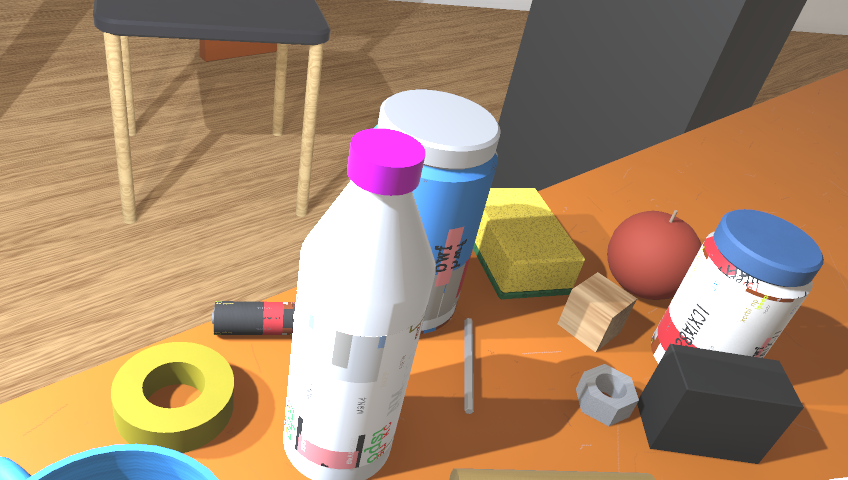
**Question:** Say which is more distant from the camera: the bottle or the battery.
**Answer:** The battery.

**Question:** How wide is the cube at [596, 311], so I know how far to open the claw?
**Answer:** Approx. 46 millimeters.

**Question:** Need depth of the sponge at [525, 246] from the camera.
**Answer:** Approx. 495 millimeters.

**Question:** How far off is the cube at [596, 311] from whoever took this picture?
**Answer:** Approx. 461 millimeters.

